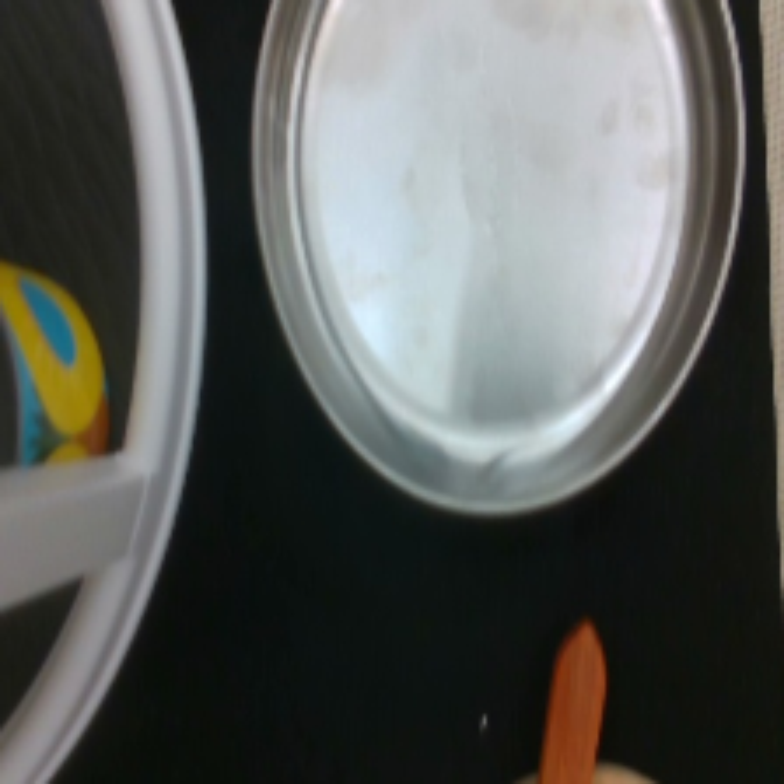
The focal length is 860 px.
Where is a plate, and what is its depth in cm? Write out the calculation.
Position in the image: (502, 236)
Opposite edges: (264, 259), (729, 259)
Size in the image = 729 - 264 = 465 px
Real size ≈ 15.8 cm
Depth = focal length · real size / size in the image = 860 · 15.8 / 465 = 29.2 cm
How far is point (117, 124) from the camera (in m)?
0.293
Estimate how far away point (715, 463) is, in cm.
29.8
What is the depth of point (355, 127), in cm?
30.5
